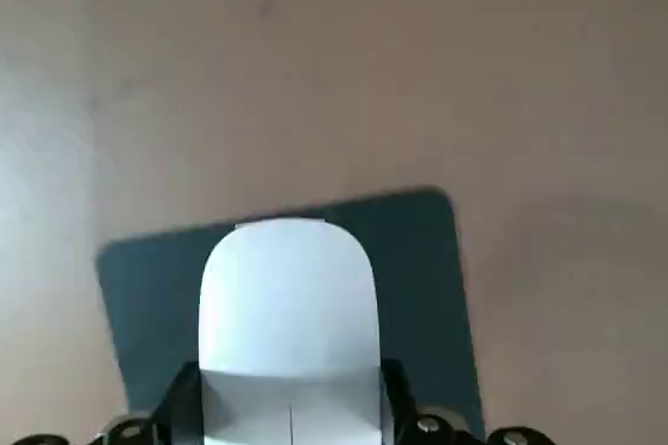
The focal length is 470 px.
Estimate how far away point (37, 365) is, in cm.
22.3
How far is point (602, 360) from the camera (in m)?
0.20
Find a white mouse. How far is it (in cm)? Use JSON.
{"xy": [289, 309], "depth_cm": 14.9}
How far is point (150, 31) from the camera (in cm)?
19.9
